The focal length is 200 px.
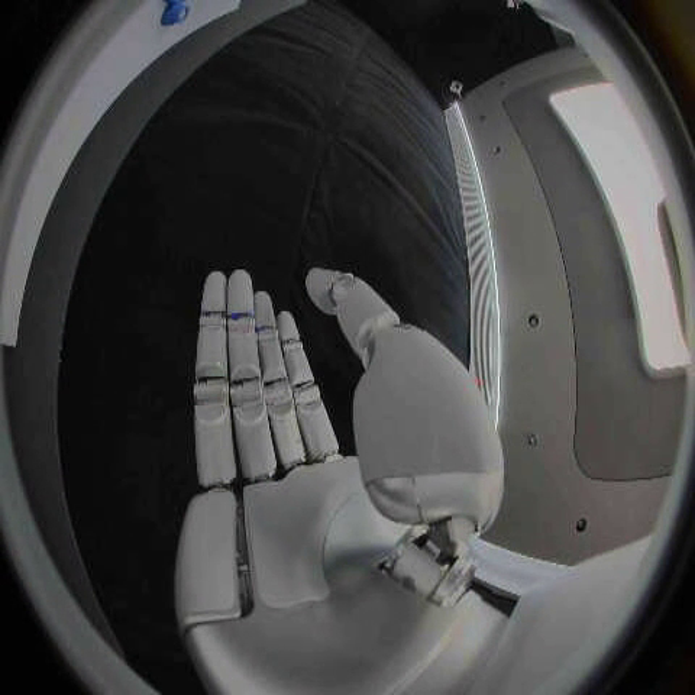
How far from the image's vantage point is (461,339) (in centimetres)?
121.6

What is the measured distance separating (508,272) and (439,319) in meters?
0.715

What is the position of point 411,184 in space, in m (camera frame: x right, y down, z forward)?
(0.421, -0.793, 0.995)

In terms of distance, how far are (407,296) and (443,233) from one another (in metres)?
0.621

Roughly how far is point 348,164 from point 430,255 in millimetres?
634

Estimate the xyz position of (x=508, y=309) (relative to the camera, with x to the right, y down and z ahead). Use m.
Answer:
(1.189, -0.213, 1.091)

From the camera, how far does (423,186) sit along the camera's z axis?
1.067 metres

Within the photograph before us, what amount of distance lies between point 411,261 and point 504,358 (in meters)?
0.919

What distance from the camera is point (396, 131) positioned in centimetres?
95.5

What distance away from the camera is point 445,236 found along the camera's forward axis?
46.20 inches

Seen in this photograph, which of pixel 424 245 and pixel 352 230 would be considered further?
pixel 424 245

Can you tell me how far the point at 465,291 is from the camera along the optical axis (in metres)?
1.239

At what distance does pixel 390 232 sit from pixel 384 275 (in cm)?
19.7

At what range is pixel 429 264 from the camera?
1041mm

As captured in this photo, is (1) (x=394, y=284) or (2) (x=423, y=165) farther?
(2) (x=423, y=165)

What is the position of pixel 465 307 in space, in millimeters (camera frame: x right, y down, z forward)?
(883, -222, 1236)

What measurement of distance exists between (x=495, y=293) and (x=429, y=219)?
69.4 centimetres

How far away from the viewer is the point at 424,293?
1.001 m

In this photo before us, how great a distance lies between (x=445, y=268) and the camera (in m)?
1.146

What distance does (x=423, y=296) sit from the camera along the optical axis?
99.4 centimetres
